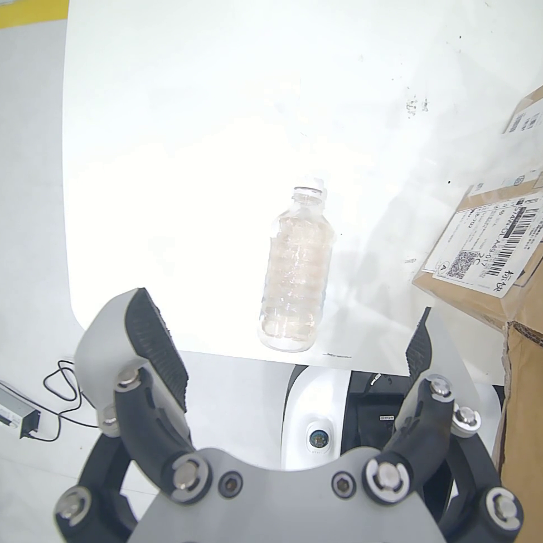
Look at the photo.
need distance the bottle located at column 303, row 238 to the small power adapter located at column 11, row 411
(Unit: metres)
1.552

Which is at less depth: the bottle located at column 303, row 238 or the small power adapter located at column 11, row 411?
bottle

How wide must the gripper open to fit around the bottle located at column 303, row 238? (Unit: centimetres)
6.3

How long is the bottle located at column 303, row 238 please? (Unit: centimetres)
19.9

